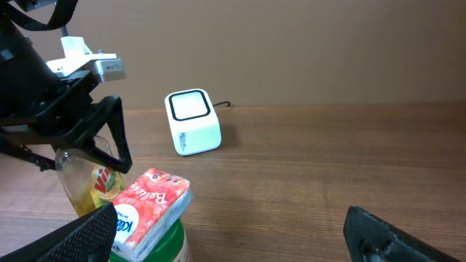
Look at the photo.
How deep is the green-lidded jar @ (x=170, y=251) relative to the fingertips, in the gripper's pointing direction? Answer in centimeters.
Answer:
6.1 centimeters
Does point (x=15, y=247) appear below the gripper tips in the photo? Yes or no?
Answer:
yes
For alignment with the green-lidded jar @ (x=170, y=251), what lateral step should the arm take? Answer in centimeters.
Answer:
4.9 centimeters left
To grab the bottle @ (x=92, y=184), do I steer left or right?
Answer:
left
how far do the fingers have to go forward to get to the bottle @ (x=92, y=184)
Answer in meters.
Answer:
0.126 meters
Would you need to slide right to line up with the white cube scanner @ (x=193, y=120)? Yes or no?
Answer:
no
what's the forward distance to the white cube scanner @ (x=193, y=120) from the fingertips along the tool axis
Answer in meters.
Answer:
0.328 meters
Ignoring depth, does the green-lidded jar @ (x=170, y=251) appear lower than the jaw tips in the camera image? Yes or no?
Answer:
yes
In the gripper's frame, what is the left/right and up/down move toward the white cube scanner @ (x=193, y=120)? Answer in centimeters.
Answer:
7.1 centimeters left, then 9.2 centimeters down
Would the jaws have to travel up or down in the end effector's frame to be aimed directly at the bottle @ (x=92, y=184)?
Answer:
down
